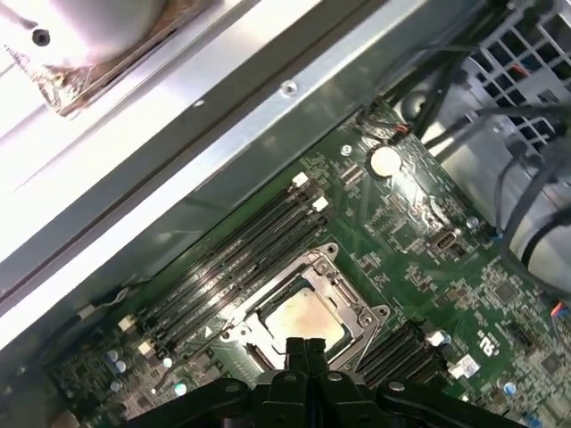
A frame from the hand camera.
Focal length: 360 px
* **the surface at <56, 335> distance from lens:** 19 centimetres
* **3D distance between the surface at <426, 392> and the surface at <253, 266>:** 16 centimetres
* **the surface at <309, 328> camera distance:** 24 centimetres
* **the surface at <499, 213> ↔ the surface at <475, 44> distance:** 12 centimetres
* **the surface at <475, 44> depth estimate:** 23 centimetres
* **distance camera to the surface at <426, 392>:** 10 centimetres
